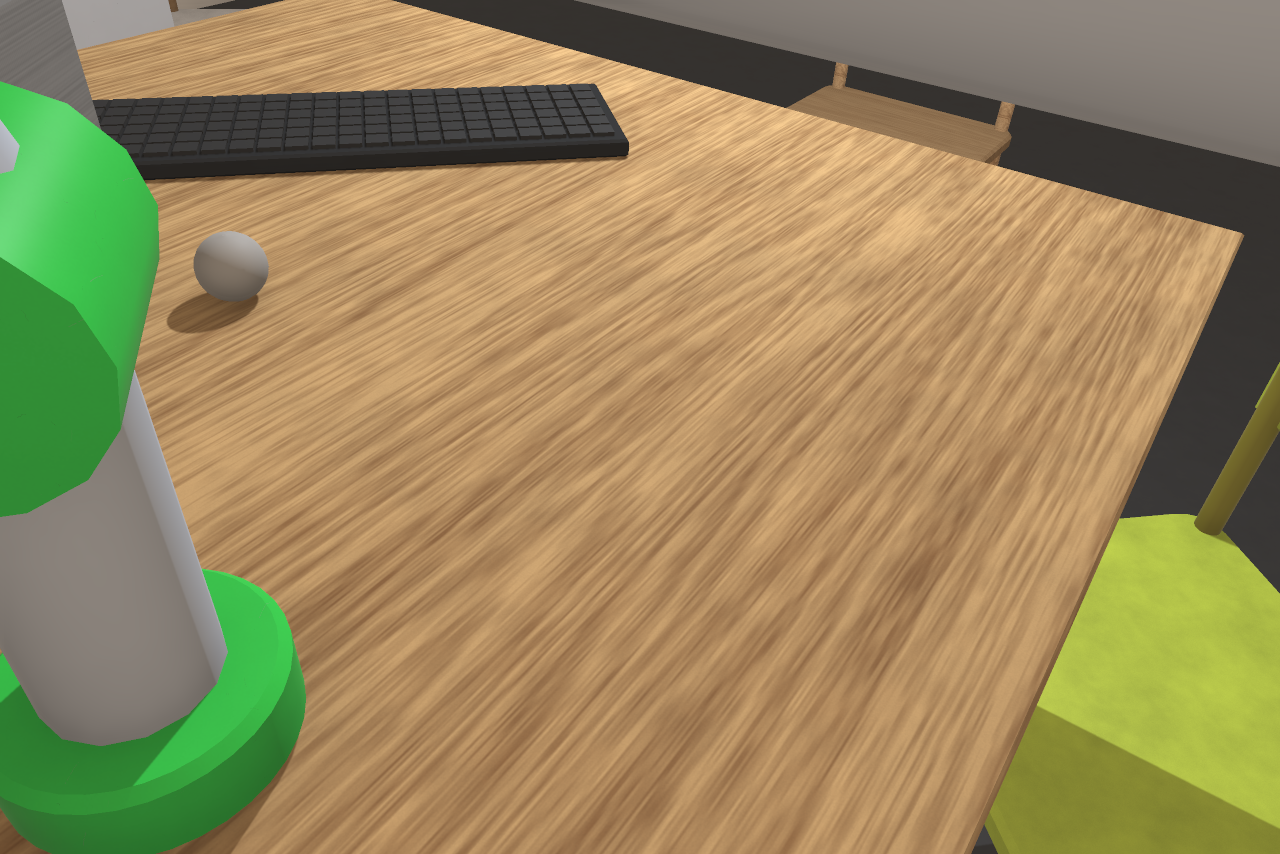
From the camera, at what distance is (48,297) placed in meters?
0.20

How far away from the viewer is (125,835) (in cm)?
29.1

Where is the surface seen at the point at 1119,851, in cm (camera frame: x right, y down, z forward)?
(38.5, 34.1, 77.7)

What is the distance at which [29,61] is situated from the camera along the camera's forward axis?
0.45m

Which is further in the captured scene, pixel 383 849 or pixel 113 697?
pixel 383 849

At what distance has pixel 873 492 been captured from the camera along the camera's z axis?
457 mm

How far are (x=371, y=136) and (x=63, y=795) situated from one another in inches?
21.53

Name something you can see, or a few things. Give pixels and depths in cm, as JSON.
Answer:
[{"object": "keyboard", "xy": [360, 129], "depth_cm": 73.1}]

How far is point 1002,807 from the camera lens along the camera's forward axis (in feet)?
2.63

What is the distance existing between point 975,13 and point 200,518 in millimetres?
399

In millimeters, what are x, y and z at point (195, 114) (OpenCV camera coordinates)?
(-340, -239, 739)

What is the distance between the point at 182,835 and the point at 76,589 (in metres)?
0.10

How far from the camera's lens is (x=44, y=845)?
0.30 meters

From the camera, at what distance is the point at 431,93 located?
0.80m

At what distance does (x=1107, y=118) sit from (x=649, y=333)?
1.431ft

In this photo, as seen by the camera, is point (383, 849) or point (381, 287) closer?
point (383, 849)

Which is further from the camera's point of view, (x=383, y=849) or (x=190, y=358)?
(x=190, y=358)

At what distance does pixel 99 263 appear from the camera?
21.7cm
